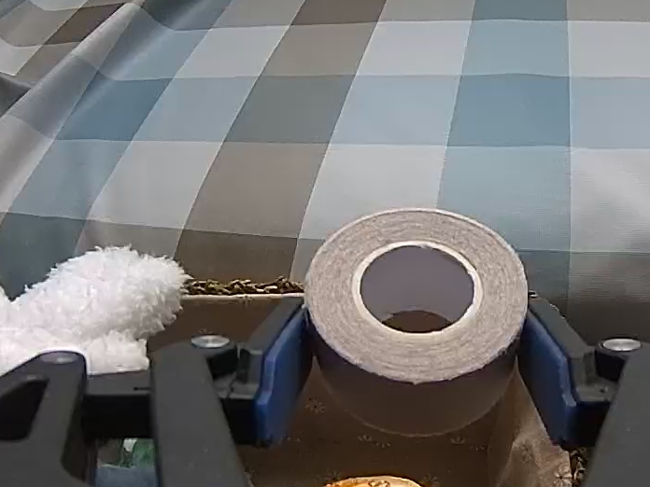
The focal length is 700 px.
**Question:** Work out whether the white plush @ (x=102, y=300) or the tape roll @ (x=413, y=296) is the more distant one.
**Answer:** Between the white plush @ (x=102, y=300) and the tape roll @ (x=413, y=296), the greater distance from the camera belongs to the white plush.

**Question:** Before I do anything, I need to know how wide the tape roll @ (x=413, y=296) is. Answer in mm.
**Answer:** A grasp on the tape roll @ (x=413, y=296) requires a jaw opening of about 42 mm.

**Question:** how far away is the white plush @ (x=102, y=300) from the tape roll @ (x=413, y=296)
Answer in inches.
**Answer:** Straight-line distance, the tape roll @ (x=413, y=296) to the white plush @ (x=102, y=300): 4.3 in.

